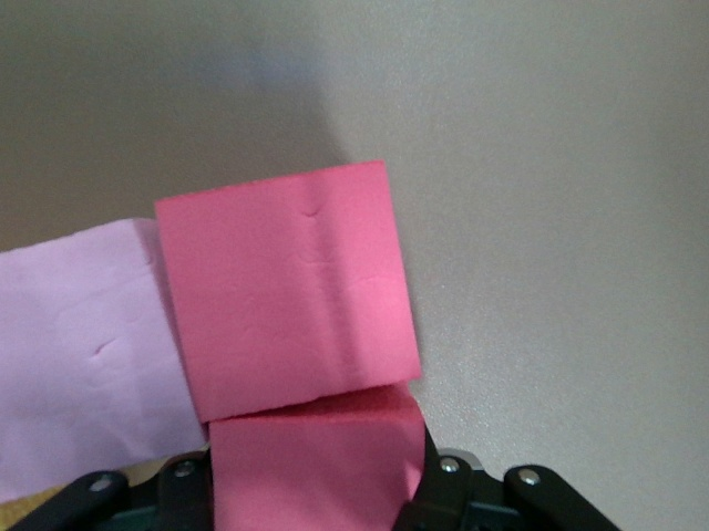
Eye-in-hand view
> How wide must the gripper open to fit around the pale pink block at (x=286, y=268) (cm)?
6.0
> How far into the scene is the pale pink block at (x=286, y=268), counting from the camera (cm)?
11.1
